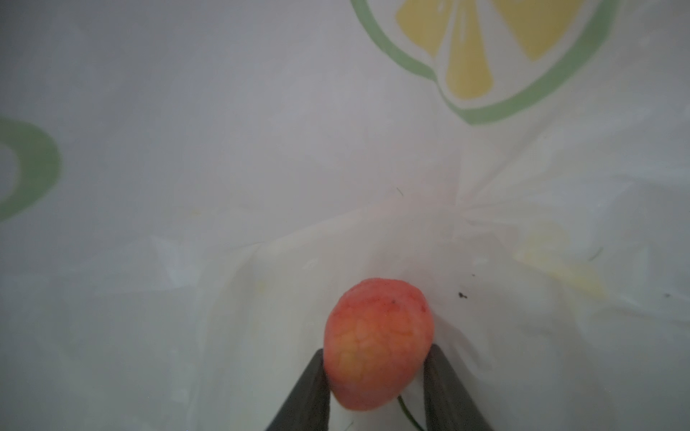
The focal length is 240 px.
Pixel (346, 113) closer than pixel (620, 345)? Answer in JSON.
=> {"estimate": false}
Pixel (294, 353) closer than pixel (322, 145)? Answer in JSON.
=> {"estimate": true}
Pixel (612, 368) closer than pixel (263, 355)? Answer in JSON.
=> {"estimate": true}
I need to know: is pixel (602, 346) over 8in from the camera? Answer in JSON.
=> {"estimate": false}
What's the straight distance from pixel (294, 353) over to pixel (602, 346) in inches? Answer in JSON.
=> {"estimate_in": 5}
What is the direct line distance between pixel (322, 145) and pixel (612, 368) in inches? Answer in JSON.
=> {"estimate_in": 6}
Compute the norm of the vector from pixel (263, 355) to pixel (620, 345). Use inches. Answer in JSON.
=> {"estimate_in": 6}
